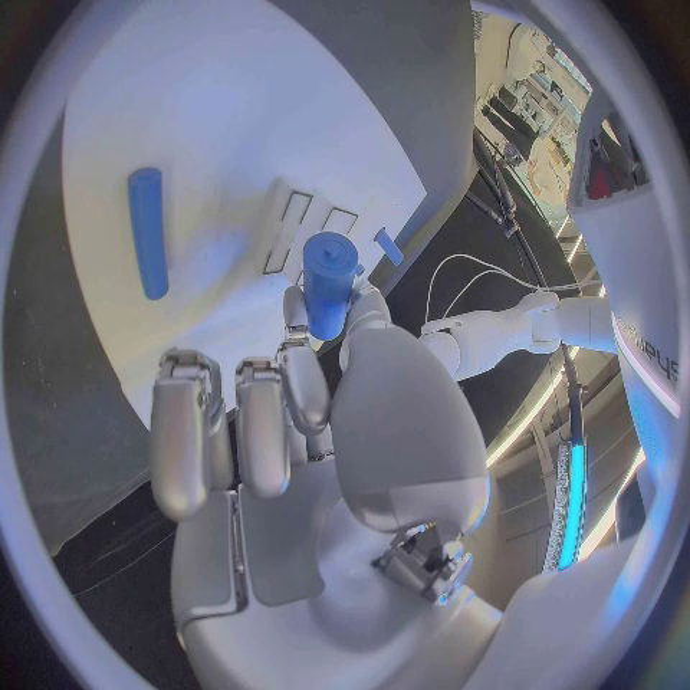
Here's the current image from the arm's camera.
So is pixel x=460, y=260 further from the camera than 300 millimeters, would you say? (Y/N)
Y
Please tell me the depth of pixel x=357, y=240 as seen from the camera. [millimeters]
219 millimeters
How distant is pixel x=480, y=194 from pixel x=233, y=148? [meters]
0.807 meters
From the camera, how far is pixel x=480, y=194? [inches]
20.2 inches
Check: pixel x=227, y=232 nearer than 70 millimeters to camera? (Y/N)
N
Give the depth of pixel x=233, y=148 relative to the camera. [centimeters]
6.6 centimeters
